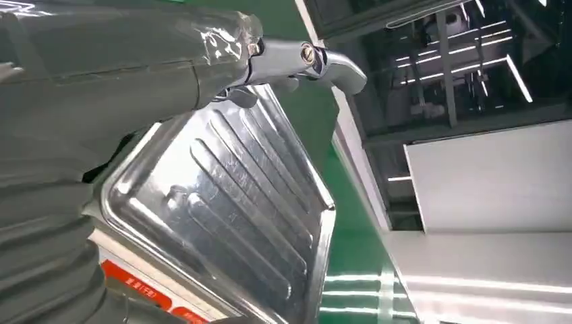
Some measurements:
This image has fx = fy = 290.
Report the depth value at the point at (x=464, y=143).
From where the picture was taken, the point at (x=464, y=143) is about 2.81 metres away.

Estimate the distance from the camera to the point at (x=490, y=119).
The depth of the point at (x=490, y=119) is 2.66 metres.

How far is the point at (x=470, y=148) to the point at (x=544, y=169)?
Straight-line distance, the point at (x=470, y=148) to the point at (x=544, y=169): 0.67 metres.

